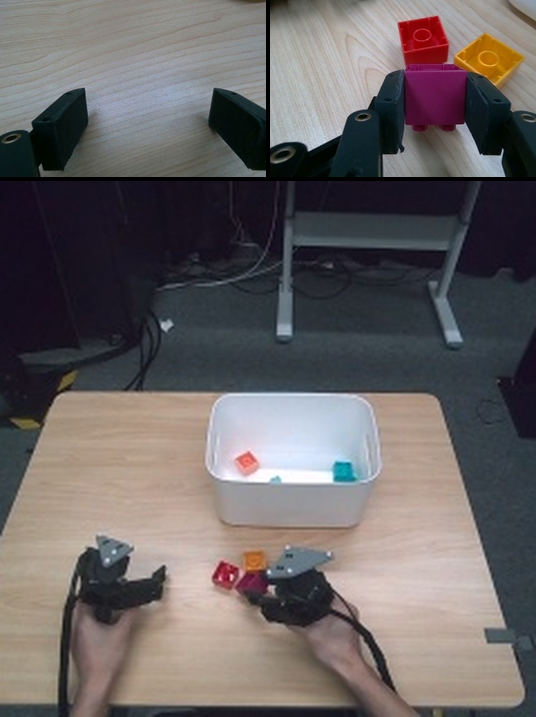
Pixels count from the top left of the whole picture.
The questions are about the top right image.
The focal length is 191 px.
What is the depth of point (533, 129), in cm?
6.3
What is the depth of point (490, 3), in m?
0.184
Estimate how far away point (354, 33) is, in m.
0.173
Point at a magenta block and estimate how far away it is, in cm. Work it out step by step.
Pixel: (435, 94)
Edge pixels: (436, 70), (436, 124)
Span in pixels = 124 - 70 = 54 px
Real span ≈ 2.6 cm
Distance = focal length · real span / span in pixels = 191 · 2.6 / 54 = 9.2 cm
